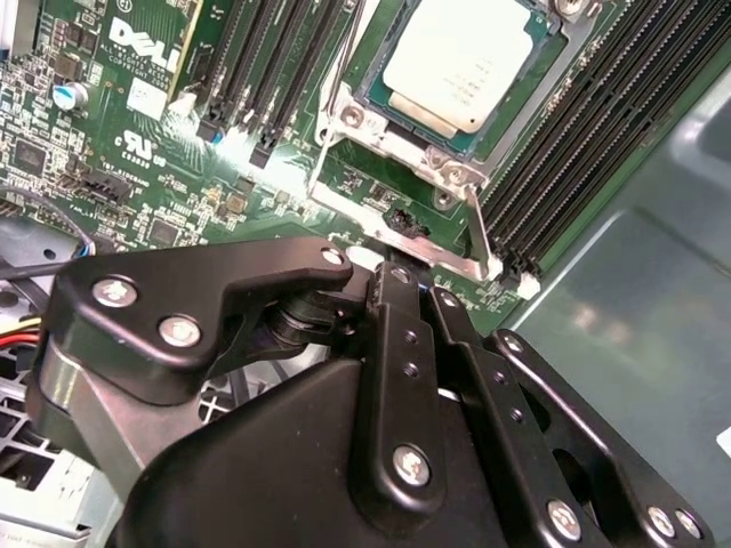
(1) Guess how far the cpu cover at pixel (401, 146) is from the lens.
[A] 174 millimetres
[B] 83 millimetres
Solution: A
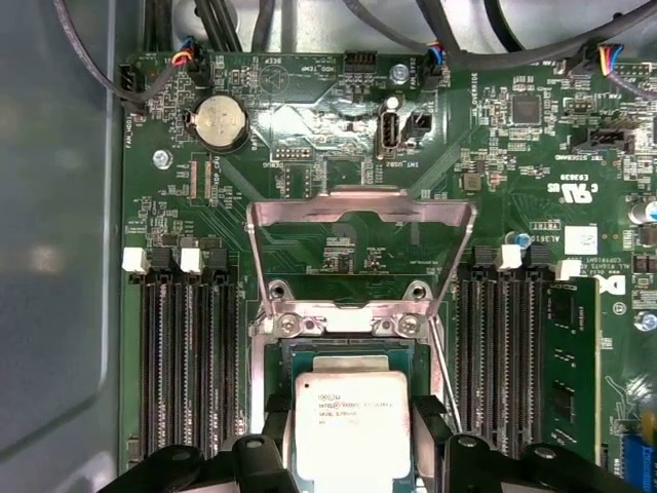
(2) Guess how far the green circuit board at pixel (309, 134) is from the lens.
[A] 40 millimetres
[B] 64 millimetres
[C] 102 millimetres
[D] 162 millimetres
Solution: D
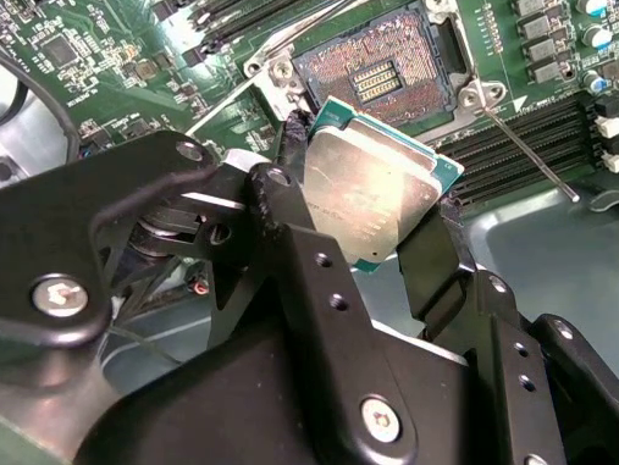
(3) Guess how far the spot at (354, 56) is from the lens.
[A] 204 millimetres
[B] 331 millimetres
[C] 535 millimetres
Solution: A
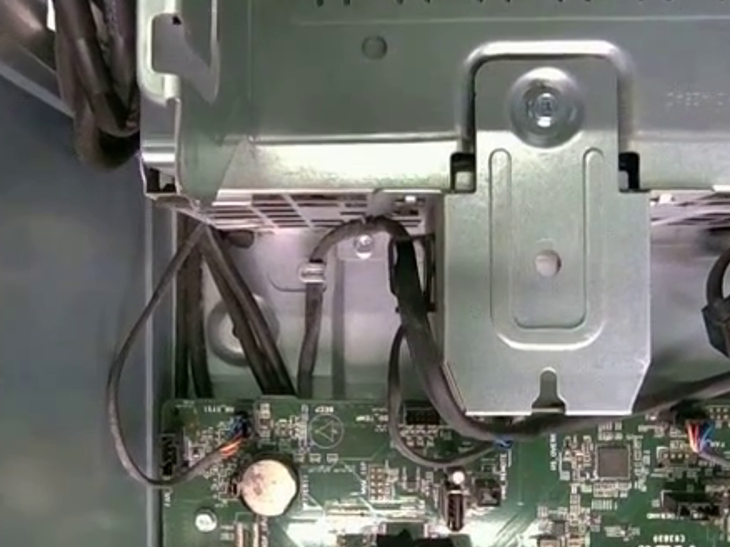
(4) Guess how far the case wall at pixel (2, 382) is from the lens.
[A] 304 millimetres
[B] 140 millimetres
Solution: B
